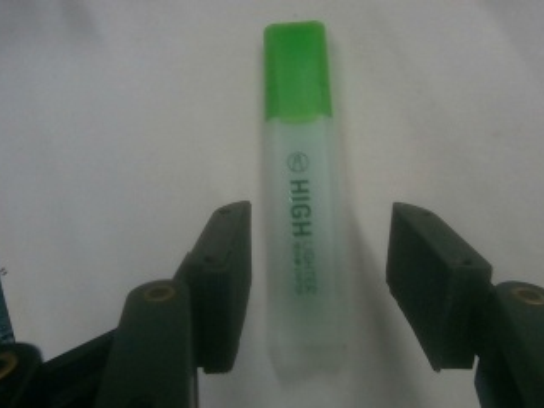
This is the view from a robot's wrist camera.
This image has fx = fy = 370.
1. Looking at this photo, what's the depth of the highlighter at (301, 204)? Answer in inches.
5.3 in
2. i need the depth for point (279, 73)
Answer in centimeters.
13.8 cm
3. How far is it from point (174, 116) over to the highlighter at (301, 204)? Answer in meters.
0.067 m
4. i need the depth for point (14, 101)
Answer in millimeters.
165 mm
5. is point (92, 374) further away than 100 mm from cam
no
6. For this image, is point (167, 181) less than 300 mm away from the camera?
yes
